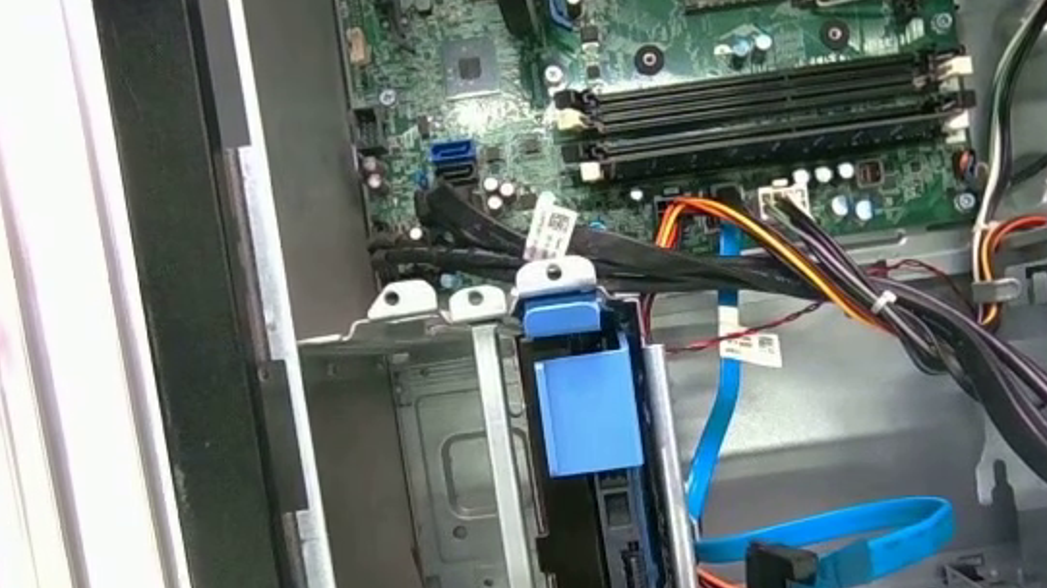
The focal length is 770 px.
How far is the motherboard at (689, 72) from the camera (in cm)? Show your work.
True size ≈ 24.1 cm
Edge pixels: (349, 72), (968, 72)
Size in pixels = 968 - 349 = 619 px
Depth = focal length · true size / size in pixels = 770 · 24.1 / 619 = 30.0 cm
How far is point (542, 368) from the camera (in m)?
0.168
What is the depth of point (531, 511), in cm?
17.8
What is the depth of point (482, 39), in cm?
30.5
